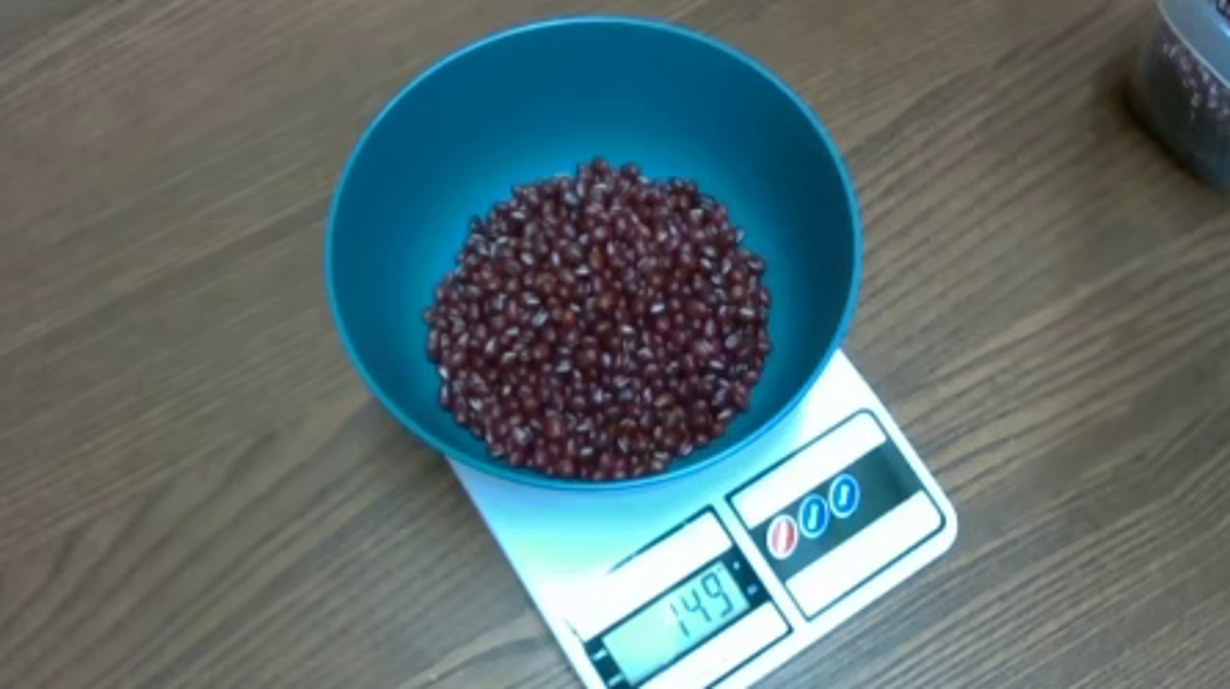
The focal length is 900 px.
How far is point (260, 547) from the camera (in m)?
0.35
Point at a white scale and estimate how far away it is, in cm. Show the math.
Location: (693, 574)
Endpoints: (543, 616), (877, 402)
Apparent span = sqrt((877 - 543)^2 + (616 - 402)^2) = 397 px
Real span: about 15.1 cm
Distance from the camera = focal length * real span / apparent span = 900 * 15.1 / 397 = 34.2 cm
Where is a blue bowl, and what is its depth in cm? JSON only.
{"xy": [563, 92], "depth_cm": 32.8}
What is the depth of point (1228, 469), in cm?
36.6
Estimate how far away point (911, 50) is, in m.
0.43
